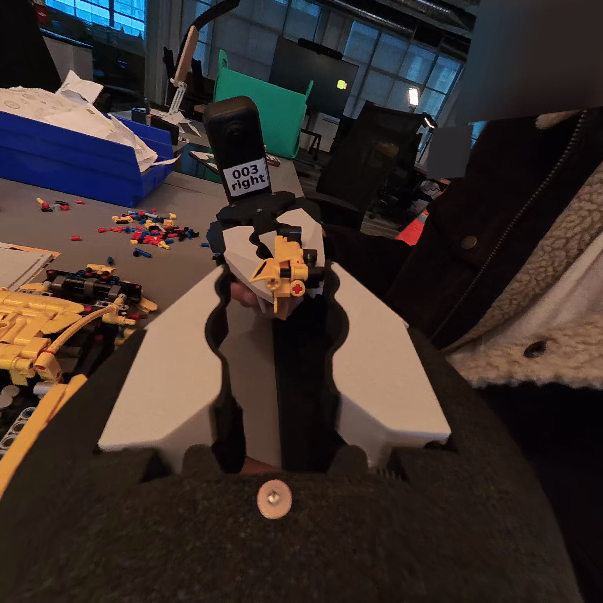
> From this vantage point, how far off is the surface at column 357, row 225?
1.146 m
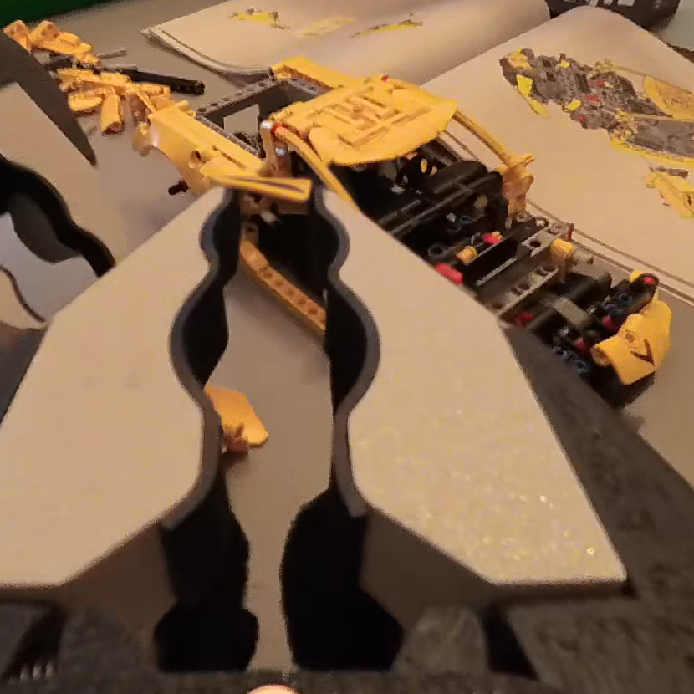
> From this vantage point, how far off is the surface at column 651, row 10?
0.477 m
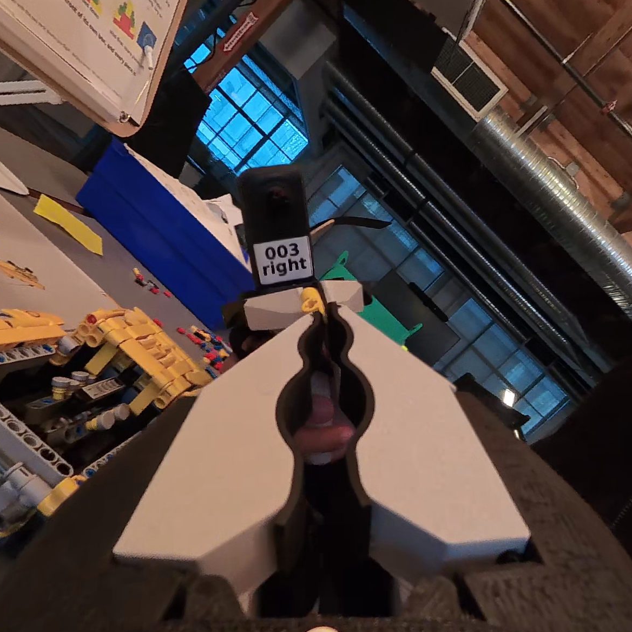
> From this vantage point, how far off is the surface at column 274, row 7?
4.278 m
